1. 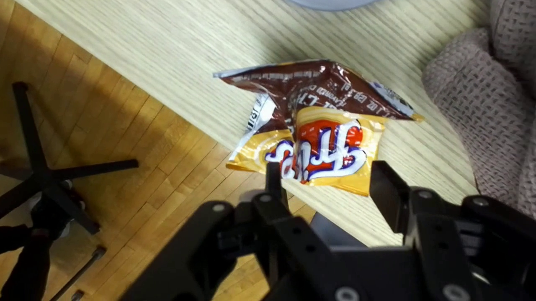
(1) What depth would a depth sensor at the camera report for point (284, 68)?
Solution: Approximately 16.4 cm.
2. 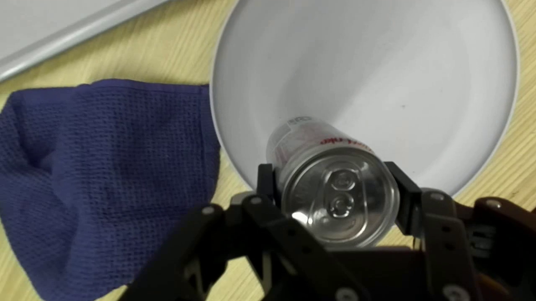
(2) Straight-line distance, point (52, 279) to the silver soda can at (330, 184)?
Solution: Approximately 24.3 cm.
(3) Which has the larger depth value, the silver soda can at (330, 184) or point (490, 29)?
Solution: Point (490, 29).
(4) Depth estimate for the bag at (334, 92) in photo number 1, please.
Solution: Approximately 17.1 cm.
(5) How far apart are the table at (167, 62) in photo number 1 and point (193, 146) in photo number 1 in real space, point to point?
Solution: Approximately 96.0 cm.
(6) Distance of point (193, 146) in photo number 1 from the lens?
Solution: Approximately 116.8 cm.
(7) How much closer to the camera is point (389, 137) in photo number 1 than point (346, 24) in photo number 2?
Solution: 3.6 cm.
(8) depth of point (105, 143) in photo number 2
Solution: Approximately 24.1 cm.
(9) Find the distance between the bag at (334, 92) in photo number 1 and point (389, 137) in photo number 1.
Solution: Approximately 8.1 cm.
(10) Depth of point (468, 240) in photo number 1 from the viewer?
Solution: Approximately 11.3 cm.
